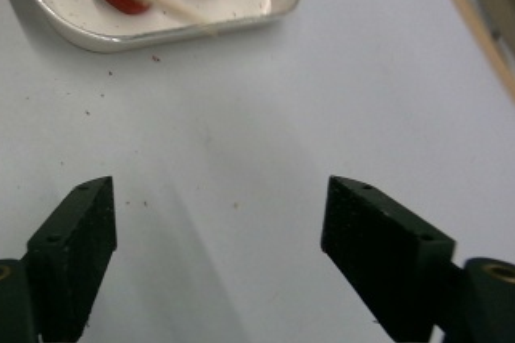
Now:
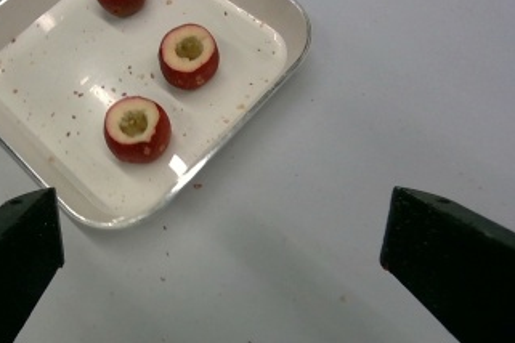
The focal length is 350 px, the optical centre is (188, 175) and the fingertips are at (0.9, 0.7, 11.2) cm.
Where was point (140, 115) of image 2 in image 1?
out of view
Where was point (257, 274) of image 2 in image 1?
[175, 153]
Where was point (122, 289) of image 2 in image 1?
[41, 99]
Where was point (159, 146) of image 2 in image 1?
[139, 6]
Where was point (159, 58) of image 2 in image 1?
out of view
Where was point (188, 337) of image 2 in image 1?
[88, 172]
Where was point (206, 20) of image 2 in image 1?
out of view
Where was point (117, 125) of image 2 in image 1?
out of view
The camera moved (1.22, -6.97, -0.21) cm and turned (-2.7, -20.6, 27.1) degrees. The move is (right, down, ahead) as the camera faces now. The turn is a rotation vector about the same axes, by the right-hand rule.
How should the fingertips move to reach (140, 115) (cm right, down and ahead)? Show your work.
Match in image 1: out of view, so can't triangulate
Depth by eye ~ 16.1 cm
Right of the camera = (x - centre x) * depth / focal length = (140 - 188) * 16.1 / 350 = -2.2 cm
Down from the camera = (y - centre y) * depth / focal length = (115 - 175) * 16.1 / 350 = -2.8 cm
Offset = (right, down, depth) - fingertips = (-2.2, -2.8, 16.1) - (0.9, 0.7, 11.2) = (-3.1, -3.5, 4.9) cm
Between the fingers? no
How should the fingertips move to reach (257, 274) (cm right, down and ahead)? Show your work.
Match in image 1: (175, 153)
Lens distortion: small
Corrected for the turn = (175, 153) rotated by (2.7, 20.6, -27.1) degrees = (287, 114)
Parallax in y = 114 - 274 = -160 px
Pixels from centre = 114 - 175 = -61 px
Depth = (focal length * move down - pixels from centre * move ahead) / parallax = (350 * (-6.97) - (-61) * (-0.21)) / (-160) = (-2439.5 - 12.81) / (-160) = -2452.31 / (-160) = 15.3 cm
Right of the camera = (x - centre x) * depth / focal length = (257 - 188) * 15.3 / 350 = 3.0 cm
Down from the camera = (y - centre y) * depth / focal length = (274 - 175) * 15.3 / 350 = 4.3 cm
Offset = (right, down, depth) - fingertips = (3.0, 4.3, 15.3) - (0.9, 0.7, 11.2) = (2.1, 3.6, 4.1) cm
Between the fingers? no
